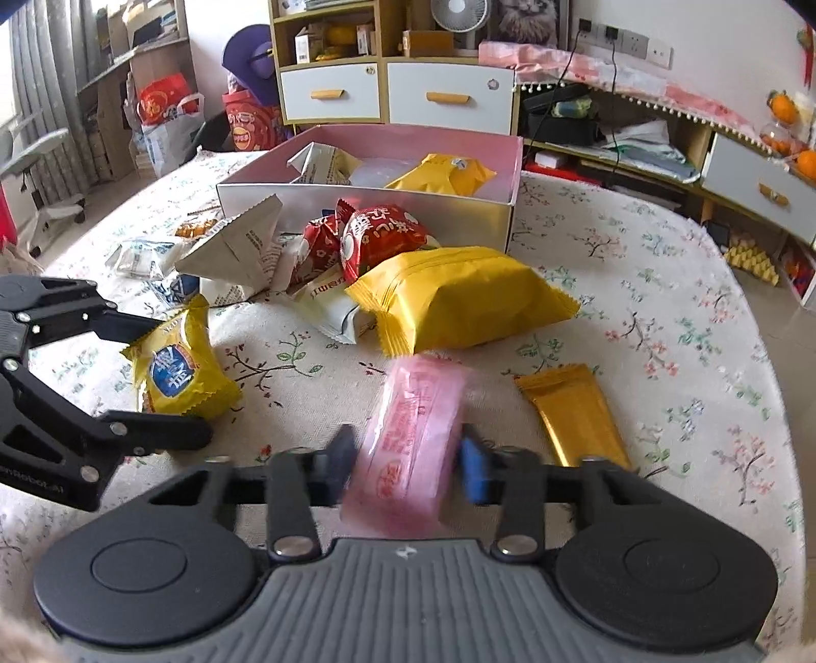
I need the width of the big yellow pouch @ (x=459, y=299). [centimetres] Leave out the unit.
5.2

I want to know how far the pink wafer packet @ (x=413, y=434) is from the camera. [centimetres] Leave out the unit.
12.8

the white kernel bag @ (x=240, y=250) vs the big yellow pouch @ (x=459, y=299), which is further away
white kernel bag

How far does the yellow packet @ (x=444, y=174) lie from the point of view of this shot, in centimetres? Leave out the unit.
27.2

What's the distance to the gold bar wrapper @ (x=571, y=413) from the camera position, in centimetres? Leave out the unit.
16.6

